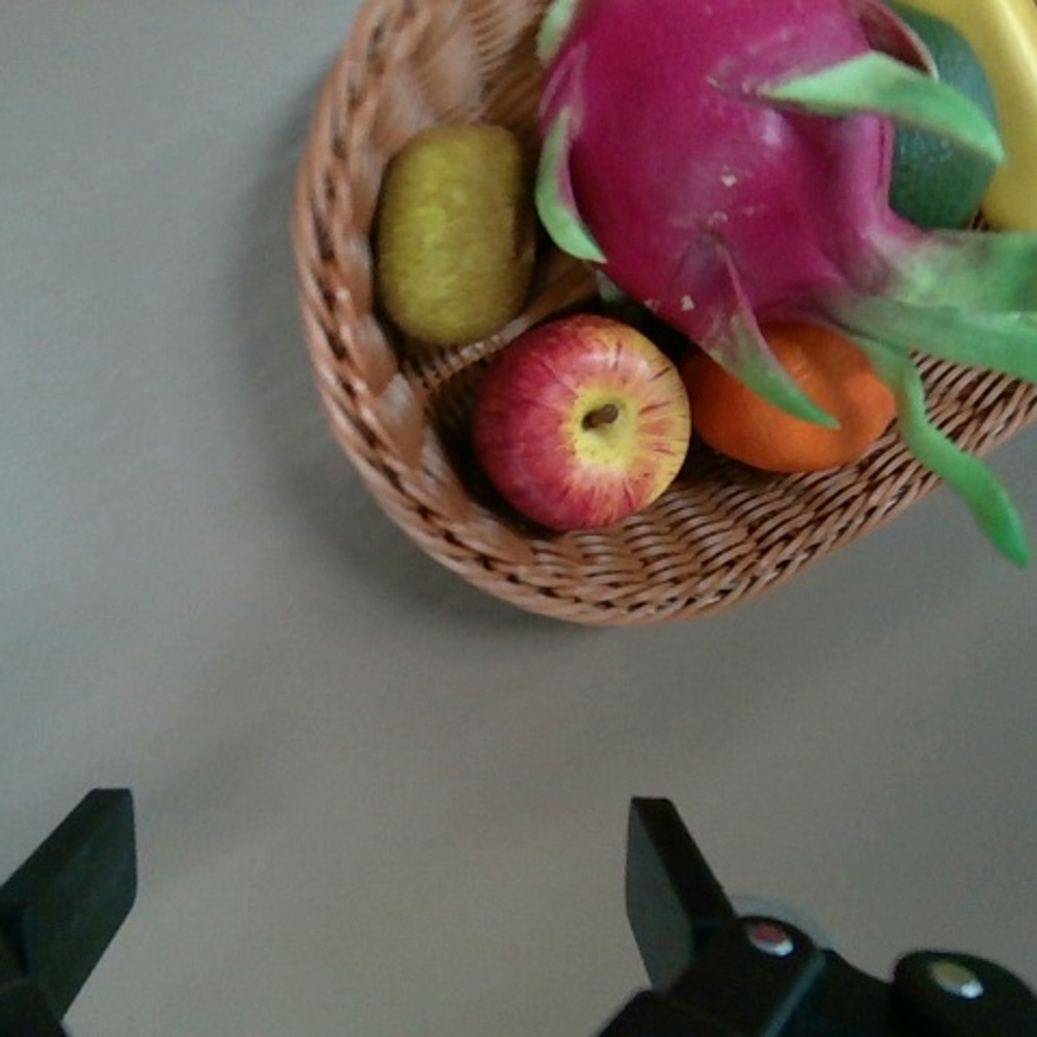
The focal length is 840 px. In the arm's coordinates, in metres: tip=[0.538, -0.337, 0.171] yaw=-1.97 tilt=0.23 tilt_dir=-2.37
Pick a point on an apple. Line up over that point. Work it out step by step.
Apple: pixel (580, 420)
Where the gripper would land: (315, 609)
Offset right in the picture ≈ 0.082 m
Offset up in the picture ≈ 0.076 m
Picture right, in the arm's axes = (cos(yaw), sin(yaw)) = (cos(-1.97), sin(-1.97)) = (-0.389, -0.921)
Picture up, in the arm's axes = (-sin(yaw), cos(yaw)) = (0.921, -0.389)
Move = offset right × picture right + offset up × picture up = 0.082 × (-0.389, -0.921) + 0.076 × (0.921, -0.389) = (0.038, -0.105) m
Goal = tip + move = (0.538, -0.337) + (0.038, -0.105) = (0.576, -0.442) m
Length of the move = √(0.038² + (-0.105)²) = 0.112 m
Lined up already (within 0.02 m)? 0.112 ≥ 0.02, so no
